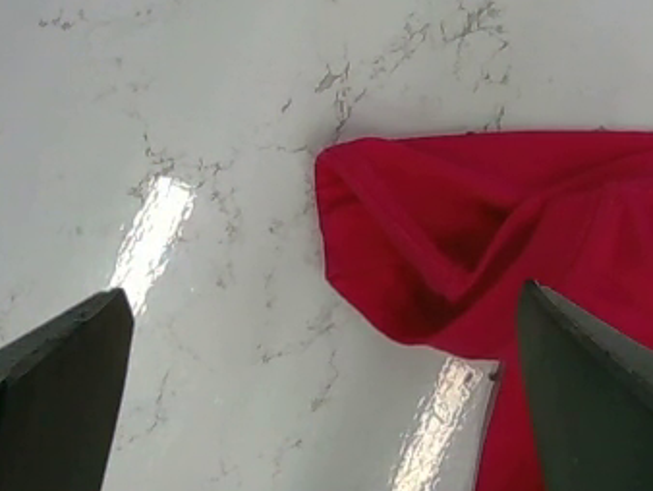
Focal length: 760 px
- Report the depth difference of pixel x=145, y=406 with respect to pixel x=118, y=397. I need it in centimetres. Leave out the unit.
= 19.7
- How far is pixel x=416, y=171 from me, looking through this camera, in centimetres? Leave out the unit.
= 32.6
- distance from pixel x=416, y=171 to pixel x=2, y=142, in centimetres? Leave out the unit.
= 18.1
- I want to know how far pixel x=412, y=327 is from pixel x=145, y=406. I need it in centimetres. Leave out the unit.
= 12.3
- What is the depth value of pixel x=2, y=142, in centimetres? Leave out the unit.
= 33.0
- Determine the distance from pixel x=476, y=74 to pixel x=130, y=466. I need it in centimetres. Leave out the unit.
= 23.7
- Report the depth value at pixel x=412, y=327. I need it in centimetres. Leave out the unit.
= 32.9
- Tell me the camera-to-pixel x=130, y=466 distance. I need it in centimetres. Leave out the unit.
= 34.1
